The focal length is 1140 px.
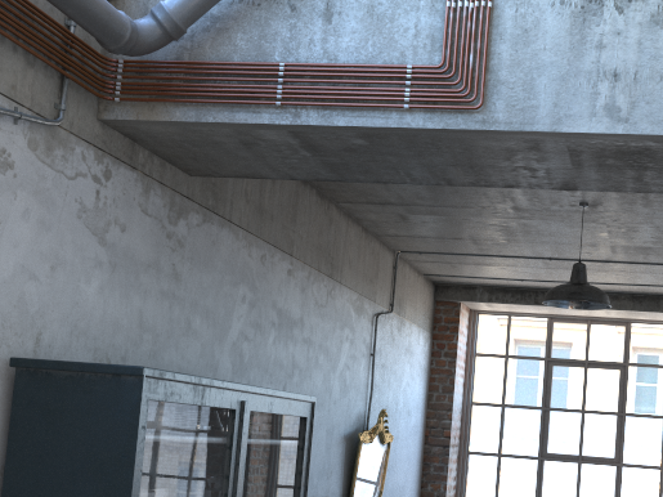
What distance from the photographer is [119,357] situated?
564cm

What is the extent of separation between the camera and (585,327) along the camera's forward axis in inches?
533

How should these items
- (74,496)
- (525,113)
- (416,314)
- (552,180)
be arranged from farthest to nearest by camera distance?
1. (416,314)
2. (552,180)
3. (525,113)
4. (74,496)

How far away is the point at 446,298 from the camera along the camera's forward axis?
43.3ft

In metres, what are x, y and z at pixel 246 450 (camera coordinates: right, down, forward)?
(-0.42, 1.00, 5.68)

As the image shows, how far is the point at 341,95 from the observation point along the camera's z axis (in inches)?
199

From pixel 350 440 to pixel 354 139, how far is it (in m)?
5.11

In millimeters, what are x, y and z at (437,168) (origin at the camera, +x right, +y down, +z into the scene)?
(520, -394, 5626)

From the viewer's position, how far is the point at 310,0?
5.18 metres

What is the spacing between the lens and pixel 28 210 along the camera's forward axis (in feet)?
15.9

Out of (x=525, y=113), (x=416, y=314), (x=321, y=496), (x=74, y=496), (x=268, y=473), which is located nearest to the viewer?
(x=74, y=496)

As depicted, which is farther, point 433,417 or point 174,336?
point 433,417

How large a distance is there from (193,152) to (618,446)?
8.87 meters

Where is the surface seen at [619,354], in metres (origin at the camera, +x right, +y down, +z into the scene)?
(3.45, 1.26, 13.38)

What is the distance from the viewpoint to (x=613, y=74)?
15.6 feet

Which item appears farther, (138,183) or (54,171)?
(138,183)

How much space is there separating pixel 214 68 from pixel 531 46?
141cm

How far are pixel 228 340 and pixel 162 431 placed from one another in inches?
88.4

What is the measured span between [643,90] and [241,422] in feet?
8.06

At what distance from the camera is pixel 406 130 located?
501 cm

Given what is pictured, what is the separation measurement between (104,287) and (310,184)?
10.5 ft

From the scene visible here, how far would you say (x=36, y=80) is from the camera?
487cm
